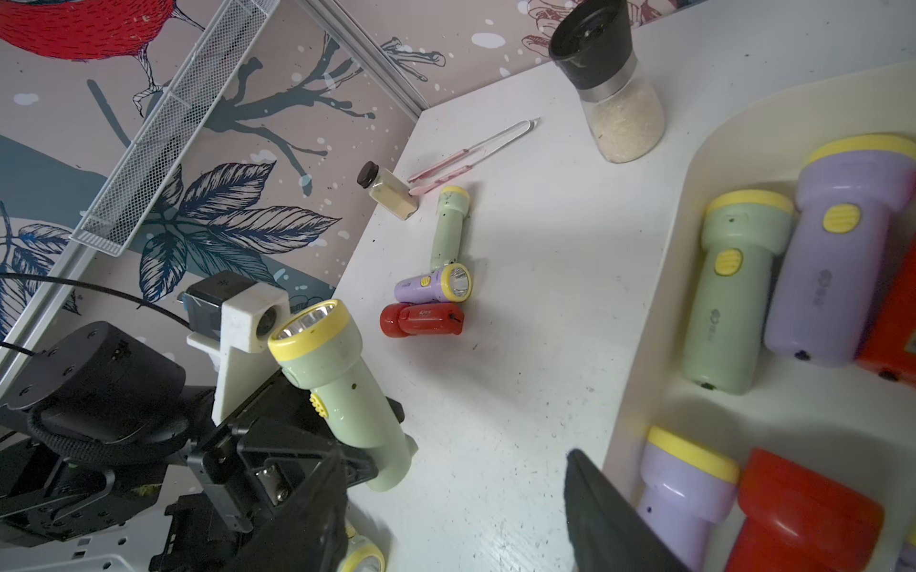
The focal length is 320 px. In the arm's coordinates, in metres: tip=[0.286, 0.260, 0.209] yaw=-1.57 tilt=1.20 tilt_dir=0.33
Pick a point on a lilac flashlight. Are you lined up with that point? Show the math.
Lilac flashlight: at (434, 286)
Going straight down, the gripper lands at: (640, 502)
Error right in the picture ≈ -0.162 m
Error up in the picture ≈ 0.214 m
Picture right, in the arm's axes = (cos(yaw), sin(yaw)) = (cos(-1.57), sin(-1.57)) = (0.001, -1.000)
Picture up, in the arm's axes = (-sin(yaw), cos(yaw)) = (1.000, 0.001)
Move = error right × picture right + error up × picture up = -0.162 × (0.001, -1.000) + 0.214 × (1.000, 0.001) = (0.214, 0.162) m
New position = tip + move = (0.286, 0.260) + (0.214, 0.162) = (0.500, 0.422) m
Length of the move = √(0.214² + 0.162²) = 0.268 m
Lined up (within 0.02 m)? 0.268 ≥ 0.02, so no
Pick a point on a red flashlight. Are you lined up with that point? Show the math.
Red flashlight: at (421, 319)
Going straight down, the gripper lands at: (640, 502)
Error right in the picture ≈ -0.186 m
Error up in the picture ≈ 0.182 m
Picture right, in the arm's axes = (cos(yaw), sin(yaw)) = (cos(-1.57), sin(-1.57)) = (0.001, -1.000)
Picture up, in the arm's axes = (-sin(yaw), cos(yaw)) = (1.000, 0.001)
Move = error right × picture right + error up × picture up = -0.186 × (0.001, -1.000) + 0.182 × (1.000, 0.001) = (0.182, 0.186) m
New position = tip + move = (0.286, 0.260) + (0.182, 0.186) = (0.468, 0.446) m
Length of the move = √(0.182² + 0.186²) = 0.260 m
Lined up (within 0.02 m)? 0.260 ≥ 0.02, so no
